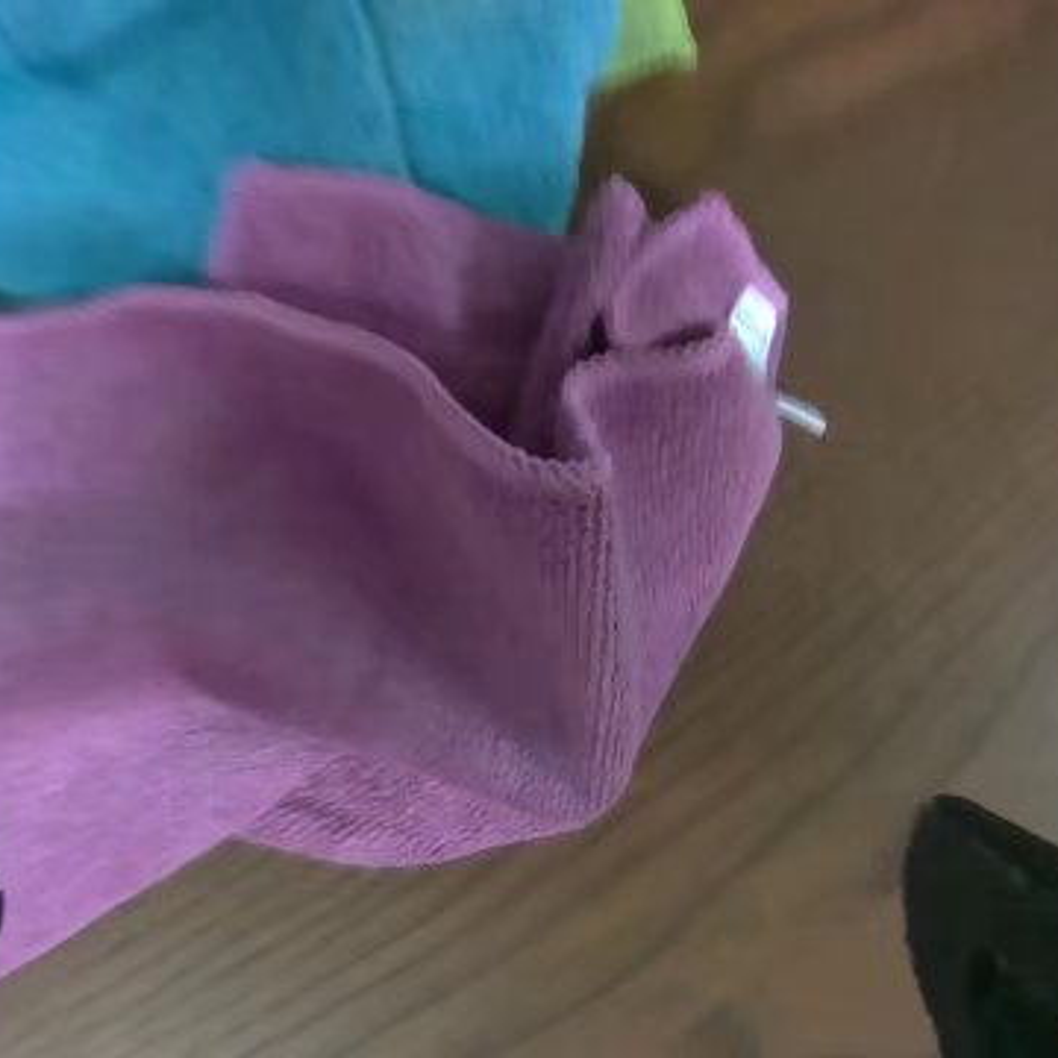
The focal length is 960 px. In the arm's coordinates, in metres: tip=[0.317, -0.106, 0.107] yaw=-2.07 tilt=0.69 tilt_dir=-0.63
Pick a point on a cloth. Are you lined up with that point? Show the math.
Cloth: at (263, 571)
Spot straight below the gripper: (382, 824)
Offset right in the image ≈ -0.024 m
Offset up in the image ≈ 0.047 m
Image right, in the arm's axes = (cos(yaw), sin(yaw)) = (cos(-2.07), sin(-2.07)) = (-0.479, -0.878)
Image up, in the arm's axes = (-sin(yaw), cos(yaw)) = (0.878, -0.479)
Move = offset right × image right + offset up × image up = -0.024 × (-0.479, -0.878) + 0.047 × (0.878, -0.479) = (0.053, -0.001) m
New position = tip + move = (0.317, -0.106) + (0.053, -0.001) = (0.370, -0.107) m
Distance to move = √(0.053² + (-0.001)²) = 0.053 m
Lined up (within 0.02 m)? 0.053 ≥ 0.02, so no
